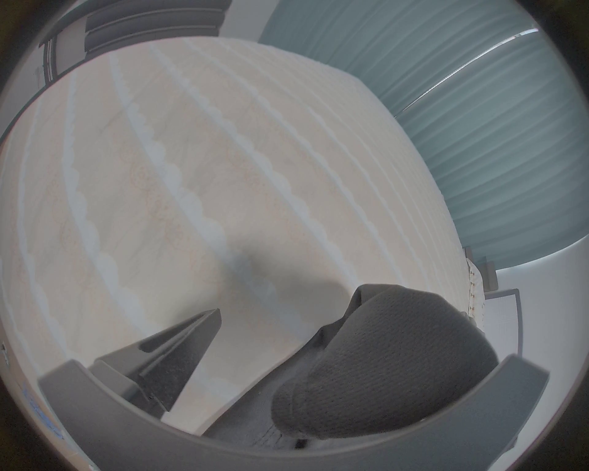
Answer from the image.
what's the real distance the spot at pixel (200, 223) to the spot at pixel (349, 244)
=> About 14.7 cm.
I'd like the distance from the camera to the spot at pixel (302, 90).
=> About 23.9 cm.
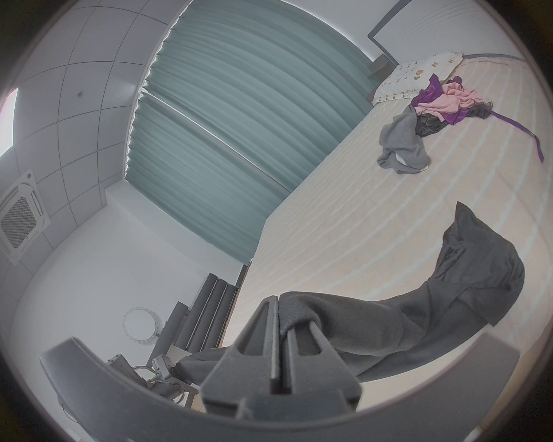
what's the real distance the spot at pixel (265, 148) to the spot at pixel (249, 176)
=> About 39.0 cm.
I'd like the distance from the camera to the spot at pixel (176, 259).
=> About 214.5 cm.
